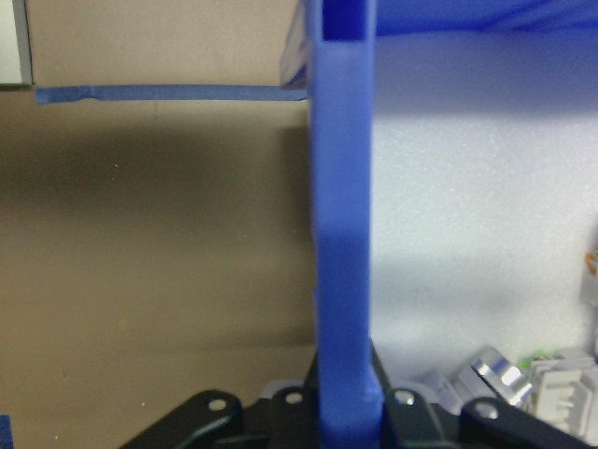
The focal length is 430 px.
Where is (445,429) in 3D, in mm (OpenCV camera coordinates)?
(32, 46, 98)

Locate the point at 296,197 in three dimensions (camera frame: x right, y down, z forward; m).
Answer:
(-0.005, -0.020, 0.313)

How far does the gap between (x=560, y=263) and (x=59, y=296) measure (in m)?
0.33

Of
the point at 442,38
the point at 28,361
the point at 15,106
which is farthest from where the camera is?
the point at 28,361

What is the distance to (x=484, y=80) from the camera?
0.21 m

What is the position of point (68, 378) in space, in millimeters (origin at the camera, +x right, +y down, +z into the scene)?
(-175, 115, 323)

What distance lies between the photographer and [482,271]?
9.42 inches

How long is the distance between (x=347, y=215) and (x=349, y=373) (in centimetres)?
3.8

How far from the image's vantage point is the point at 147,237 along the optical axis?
309mm

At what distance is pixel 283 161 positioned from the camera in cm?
30.8

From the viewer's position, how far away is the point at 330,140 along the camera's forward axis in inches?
3.37

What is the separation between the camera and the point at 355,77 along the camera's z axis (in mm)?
83

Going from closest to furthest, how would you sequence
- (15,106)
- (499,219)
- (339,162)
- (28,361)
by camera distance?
(339,162) < (499,219) < (15,106) < (28,361)

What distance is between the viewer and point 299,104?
301 millimetres

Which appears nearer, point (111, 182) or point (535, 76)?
point (535, 76)

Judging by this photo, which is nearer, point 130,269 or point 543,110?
point 543,110

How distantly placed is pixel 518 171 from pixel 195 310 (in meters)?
0.23

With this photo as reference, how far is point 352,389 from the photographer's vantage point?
10.1 cm

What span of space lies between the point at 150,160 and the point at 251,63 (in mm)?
96

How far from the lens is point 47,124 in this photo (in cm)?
29.0

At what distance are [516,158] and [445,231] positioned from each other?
5.2 centimetres

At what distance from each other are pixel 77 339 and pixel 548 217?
0.32 meters
